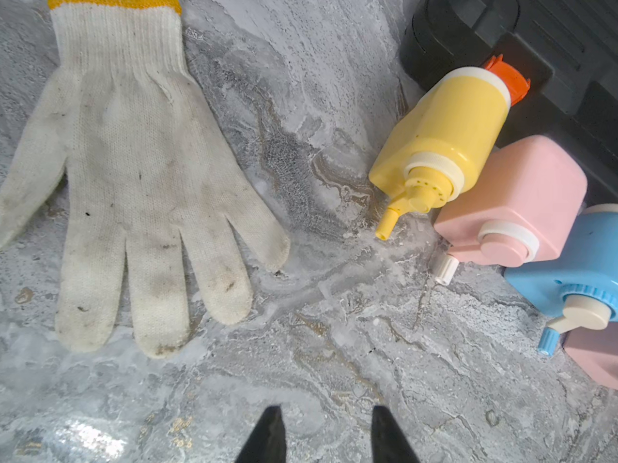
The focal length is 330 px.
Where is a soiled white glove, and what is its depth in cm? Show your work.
Location: (123, 121)
Opposite edges: (53, 73), (179, 345)
Span in the image = √((179 - 53)² + (345 - 73)²) = 300 px
Actual span ≈ 16.9 cm
Depth = focal length · actual span / span in the image = 330 · 16.9 / 300 = 18.6 cm
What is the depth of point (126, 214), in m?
0.19
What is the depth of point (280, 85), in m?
0.24
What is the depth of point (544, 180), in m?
0.20
